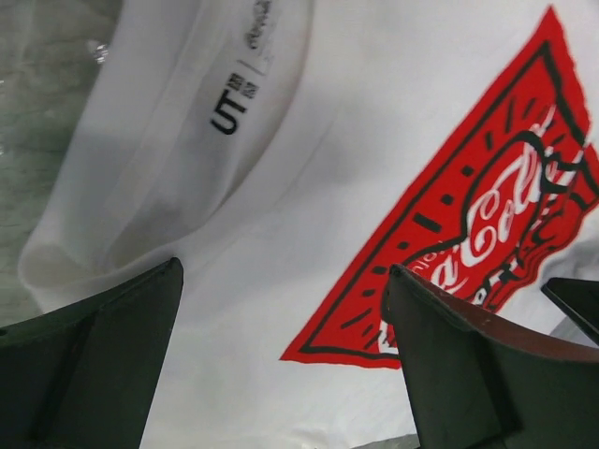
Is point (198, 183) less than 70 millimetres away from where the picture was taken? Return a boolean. False
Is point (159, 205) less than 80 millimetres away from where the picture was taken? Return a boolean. False
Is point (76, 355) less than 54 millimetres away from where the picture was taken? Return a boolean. False
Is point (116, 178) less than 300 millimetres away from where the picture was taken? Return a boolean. True
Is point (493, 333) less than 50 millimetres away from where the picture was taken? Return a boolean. False
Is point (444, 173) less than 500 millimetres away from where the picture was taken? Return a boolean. True
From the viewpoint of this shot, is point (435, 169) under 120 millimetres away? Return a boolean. False
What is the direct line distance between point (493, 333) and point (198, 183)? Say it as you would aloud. One hundred nineteen millimetres
